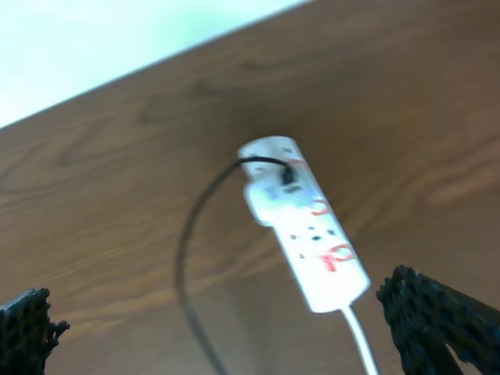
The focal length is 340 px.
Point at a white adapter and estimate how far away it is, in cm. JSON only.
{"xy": [289, 207], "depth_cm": 35.4}
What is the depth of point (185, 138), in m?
0.47
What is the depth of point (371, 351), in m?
0.34
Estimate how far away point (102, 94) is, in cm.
52.9
